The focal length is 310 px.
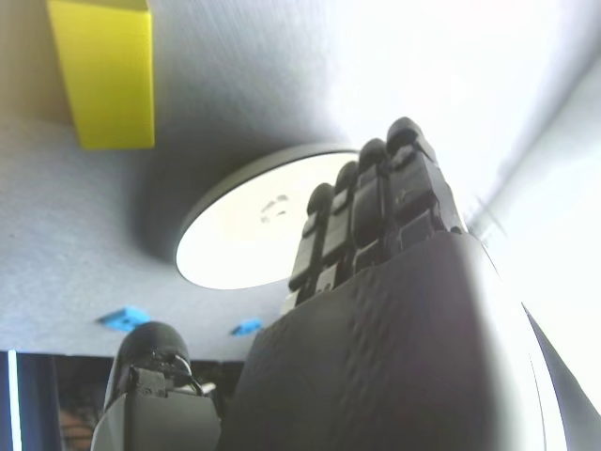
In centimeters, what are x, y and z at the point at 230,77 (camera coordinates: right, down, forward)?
(-4.5, -8.0, 15.2)

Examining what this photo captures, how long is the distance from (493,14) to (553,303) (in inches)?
20.38

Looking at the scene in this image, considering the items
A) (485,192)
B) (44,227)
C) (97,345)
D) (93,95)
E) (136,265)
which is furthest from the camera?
(485,192)

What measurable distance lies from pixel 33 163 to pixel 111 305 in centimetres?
17.9

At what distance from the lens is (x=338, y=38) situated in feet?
0.526

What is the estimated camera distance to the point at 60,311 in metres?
0.256

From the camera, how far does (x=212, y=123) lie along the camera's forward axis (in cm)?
16.9

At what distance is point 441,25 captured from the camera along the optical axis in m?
0.183

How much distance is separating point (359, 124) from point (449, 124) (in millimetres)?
102

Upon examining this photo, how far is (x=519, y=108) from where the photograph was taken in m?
0.303

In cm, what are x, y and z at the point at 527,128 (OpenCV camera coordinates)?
(23.1, -12.6, 34.5)

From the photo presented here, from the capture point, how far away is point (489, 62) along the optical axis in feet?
0.753

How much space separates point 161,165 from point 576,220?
0.489 metres

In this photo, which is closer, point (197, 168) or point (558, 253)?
point (197, 168)

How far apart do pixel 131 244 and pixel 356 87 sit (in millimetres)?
189

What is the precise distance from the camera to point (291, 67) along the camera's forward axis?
0.162 meters

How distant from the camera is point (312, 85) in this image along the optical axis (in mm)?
177

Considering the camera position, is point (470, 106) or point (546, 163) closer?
point (470, 106)

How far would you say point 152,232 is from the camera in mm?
222

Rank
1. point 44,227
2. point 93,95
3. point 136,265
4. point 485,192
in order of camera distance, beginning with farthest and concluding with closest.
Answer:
point 485,192
point 136,265
point 44,227
point 93,95

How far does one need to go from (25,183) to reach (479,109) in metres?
0.325

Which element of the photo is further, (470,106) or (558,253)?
(558,253)

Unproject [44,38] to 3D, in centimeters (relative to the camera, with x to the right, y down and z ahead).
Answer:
(-10.0, -7.3, 10.8)
